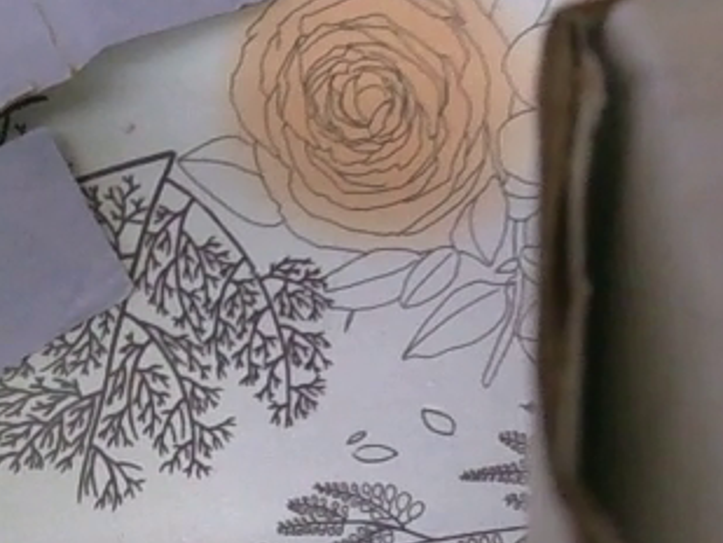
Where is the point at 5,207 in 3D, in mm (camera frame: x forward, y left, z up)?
(116, 44, 8)

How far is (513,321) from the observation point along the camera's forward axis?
13.3 centimetres

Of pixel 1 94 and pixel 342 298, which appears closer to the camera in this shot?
pixel 1 94

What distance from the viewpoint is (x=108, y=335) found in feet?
0.403

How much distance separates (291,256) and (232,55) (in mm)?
28

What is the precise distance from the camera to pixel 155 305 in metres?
0.124

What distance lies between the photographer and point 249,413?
0.126 metres

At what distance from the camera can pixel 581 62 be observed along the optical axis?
141 mm

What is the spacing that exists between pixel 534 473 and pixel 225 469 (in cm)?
4.5

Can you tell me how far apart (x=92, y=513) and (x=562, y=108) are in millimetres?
90

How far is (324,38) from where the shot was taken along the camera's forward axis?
0.430 ft

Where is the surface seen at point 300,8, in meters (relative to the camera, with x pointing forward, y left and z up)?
(0.131, 0.008, 0.036)

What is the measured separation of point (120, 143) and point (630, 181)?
0.073 m

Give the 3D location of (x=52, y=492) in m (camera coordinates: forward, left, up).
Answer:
(0.120, 0.041, -0.029)

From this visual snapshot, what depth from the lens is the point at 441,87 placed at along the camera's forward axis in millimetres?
134

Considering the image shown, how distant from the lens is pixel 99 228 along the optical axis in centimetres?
12.2

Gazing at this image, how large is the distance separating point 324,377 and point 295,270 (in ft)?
0.051

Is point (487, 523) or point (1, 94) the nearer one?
point (1, 94)

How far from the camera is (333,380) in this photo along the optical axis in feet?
0.420
